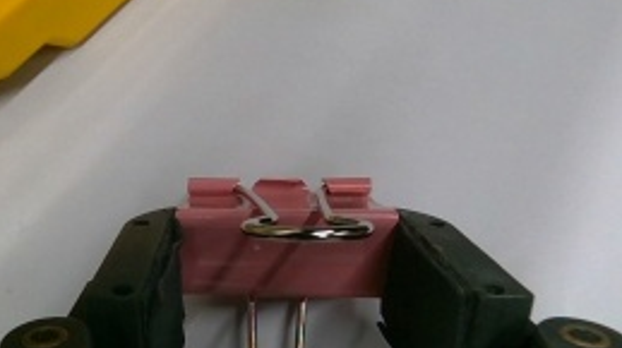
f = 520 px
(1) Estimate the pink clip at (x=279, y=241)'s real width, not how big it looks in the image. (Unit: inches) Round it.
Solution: Probably around 1in.
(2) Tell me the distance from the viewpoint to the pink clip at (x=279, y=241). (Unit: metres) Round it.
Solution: Close to 0.09m.
